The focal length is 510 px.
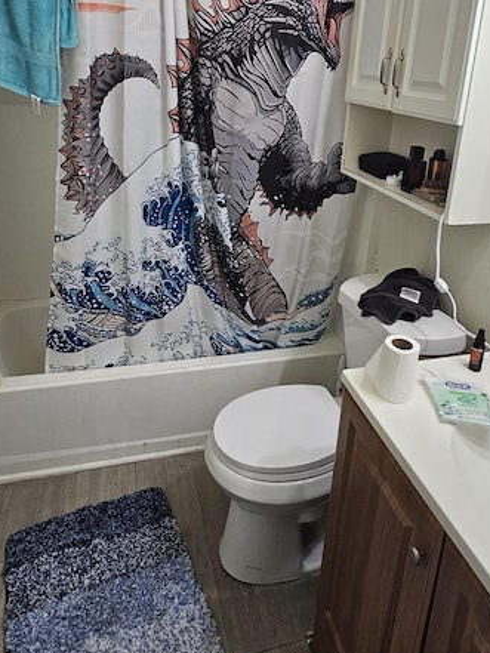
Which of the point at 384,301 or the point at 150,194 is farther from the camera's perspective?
the point at 150,194

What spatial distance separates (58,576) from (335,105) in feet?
5.67

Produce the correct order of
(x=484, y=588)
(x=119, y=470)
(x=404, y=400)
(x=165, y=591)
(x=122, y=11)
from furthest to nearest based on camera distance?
(x=119, y=470)
(x=165, y=591)
(x=122, y=11)
(x=404, y=400)
(x=484, y=588)

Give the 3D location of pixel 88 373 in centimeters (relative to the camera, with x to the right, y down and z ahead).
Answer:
(-57, 14, 197)

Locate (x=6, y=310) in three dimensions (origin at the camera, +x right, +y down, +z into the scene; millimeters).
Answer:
(-1077, -110, 2412)

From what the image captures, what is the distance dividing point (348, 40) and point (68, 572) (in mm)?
1903

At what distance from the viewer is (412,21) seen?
1.21 m

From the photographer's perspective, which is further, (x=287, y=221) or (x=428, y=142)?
(x=287, y=221)

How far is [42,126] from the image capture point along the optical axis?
214 centimetres

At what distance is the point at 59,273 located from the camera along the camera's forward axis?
1.80 m

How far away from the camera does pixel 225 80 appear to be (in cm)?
158

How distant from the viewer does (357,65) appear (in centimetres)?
153

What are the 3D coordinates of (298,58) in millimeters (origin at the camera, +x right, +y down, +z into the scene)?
(183, -928, 1584)

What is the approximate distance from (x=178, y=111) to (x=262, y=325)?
0.90 meters

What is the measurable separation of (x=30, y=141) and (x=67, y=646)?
1.80 m

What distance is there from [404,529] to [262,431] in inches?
25.9

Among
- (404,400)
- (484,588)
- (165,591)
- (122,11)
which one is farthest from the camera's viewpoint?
(165,591)

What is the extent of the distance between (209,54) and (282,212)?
0.62 meters

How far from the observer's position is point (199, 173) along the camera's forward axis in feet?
5.65

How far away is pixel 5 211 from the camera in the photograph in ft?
7.63

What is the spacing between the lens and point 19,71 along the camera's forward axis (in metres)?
1.40

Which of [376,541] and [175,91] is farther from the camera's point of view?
[175,91]

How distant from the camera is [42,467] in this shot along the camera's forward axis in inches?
81.4
